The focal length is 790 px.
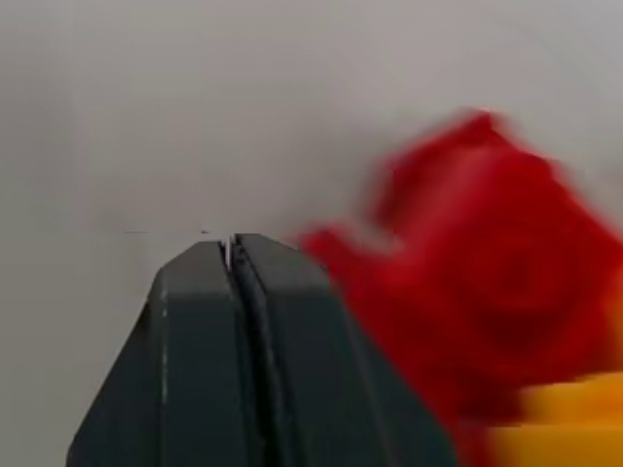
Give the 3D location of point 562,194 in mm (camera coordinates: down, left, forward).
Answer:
(-6, -39, 130)

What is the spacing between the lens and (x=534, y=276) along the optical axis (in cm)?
12.6

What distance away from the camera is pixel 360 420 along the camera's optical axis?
0.064 meters

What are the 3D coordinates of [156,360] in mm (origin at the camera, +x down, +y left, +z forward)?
(11, 13, 67)

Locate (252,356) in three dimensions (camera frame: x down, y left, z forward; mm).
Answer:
(11, 5, 71)

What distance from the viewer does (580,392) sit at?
11.5cm

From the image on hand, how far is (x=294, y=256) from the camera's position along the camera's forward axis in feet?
0.278

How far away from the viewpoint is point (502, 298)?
12.4 cm

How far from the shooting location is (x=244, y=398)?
0.065 m

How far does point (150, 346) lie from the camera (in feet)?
0.231

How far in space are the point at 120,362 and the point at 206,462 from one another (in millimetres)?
16

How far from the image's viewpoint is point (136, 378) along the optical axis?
68 mm

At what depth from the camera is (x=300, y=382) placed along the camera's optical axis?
0.215 ft
